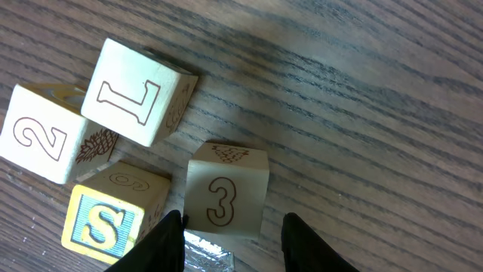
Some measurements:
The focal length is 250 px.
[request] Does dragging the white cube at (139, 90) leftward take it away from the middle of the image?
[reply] yes
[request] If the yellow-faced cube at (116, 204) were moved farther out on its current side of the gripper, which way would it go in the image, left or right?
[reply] left
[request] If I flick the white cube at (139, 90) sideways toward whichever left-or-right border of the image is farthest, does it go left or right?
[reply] right
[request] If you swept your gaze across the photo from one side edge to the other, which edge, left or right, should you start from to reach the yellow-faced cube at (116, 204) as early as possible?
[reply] left
